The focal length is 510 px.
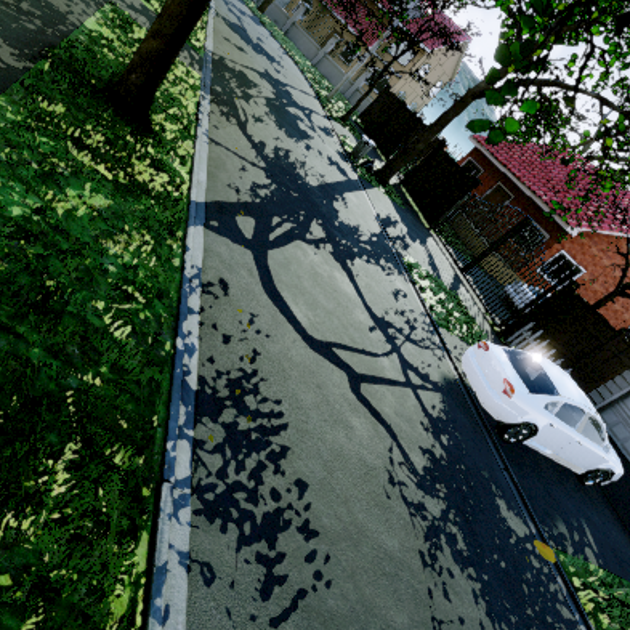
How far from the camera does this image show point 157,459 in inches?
161

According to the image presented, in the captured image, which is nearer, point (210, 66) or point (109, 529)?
point (109, 529)

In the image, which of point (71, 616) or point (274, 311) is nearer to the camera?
point (71, 616)

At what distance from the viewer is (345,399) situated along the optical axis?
7.16 meters

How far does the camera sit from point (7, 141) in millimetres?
5014

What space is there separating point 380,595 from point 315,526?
0.88 meters

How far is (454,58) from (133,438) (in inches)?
2057

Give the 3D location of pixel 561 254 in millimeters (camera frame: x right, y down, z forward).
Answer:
(10820, -2872, 24327)

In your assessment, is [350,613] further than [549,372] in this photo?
No

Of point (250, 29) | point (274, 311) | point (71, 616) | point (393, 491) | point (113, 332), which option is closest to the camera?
point (71, 616)

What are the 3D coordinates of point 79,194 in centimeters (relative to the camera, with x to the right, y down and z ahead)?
(-267, -136, 540)

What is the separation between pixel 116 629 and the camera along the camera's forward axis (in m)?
3.17

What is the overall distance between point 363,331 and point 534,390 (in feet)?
12.8

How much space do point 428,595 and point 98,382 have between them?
4075mm

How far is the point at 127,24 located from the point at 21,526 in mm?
11414

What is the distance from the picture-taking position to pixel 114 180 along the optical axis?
6.16 meters

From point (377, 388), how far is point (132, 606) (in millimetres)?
5290

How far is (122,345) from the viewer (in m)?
4.62

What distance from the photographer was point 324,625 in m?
4.44

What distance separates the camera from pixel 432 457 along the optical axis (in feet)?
26.2

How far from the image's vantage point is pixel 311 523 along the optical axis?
5098 mm

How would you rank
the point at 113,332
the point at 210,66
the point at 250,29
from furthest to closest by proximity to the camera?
the point at 250,29 → the point at 210,66 → the point at 113,332

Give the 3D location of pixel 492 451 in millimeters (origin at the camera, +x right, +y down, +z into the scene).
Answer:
(3163, 2425, 10134)
